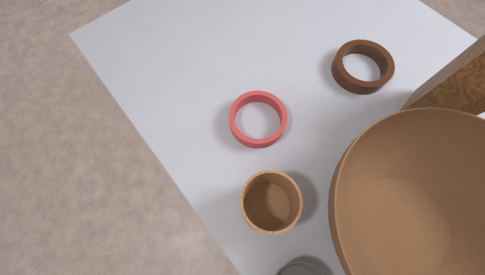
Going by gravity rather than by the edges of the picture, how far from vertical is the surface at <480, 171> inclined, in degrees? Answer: ~36°
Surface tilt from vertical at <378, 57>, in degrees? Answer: ~0°
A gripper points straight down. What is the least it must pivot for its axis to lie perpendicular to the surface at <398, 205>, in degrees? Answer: ~0°
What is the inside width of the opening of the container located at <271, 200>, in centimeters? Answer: ~6.7 centimeters
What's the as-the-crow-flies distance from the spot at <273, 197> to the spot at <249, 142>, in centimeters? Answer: ~8.8 centimeters
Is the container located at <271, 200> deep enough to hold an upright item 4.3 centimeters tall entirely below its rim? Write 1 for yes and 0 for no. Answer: 1
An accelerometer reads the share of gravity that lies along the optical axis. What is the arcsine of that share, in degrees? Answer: ~69°
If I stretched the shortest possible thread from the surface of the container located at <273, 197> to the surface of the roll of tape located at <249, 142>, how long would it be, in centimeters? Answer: ~5.1 centimeters
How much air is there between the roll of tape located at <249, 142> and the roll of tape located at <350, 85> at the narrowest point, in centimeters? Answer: ~11.5 centimeters
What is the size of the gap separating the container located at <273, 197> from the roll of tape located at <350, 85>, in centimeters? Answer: ~20.5 centimeters
